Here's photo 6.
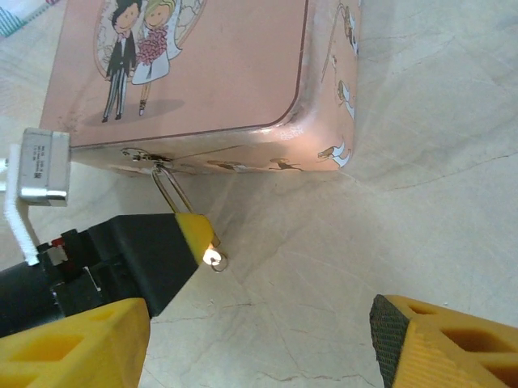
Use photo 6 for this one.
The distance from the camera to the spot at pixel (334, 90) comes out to 17 cm.
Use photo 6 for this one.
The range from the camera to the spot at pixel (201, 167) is 25 cm.
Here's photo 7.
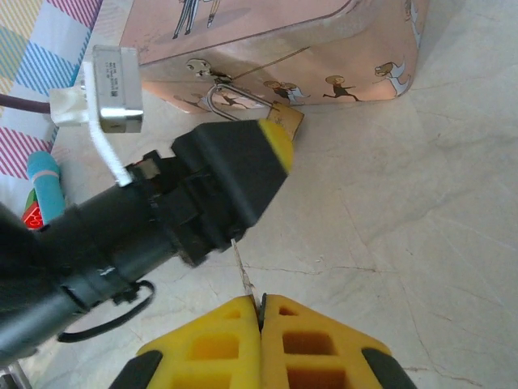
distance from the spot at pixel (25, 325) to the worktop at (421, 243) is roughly 21 cm
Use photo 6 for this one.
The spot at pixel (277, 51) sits 15 cm from the camera.
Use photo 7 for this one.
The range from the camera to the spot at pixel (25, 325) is 15 cm.
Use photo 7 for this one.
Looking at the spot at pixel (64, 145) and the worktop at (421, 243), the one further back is the spot at pixel (64, 145).
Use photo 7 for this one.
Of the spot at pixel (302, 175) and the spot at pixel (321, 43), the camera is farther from the spot at pixel (302, 175).
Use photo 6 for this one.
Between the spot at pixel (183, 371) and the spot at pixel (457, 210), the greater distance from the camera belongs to the spot at pixel (183, 371).
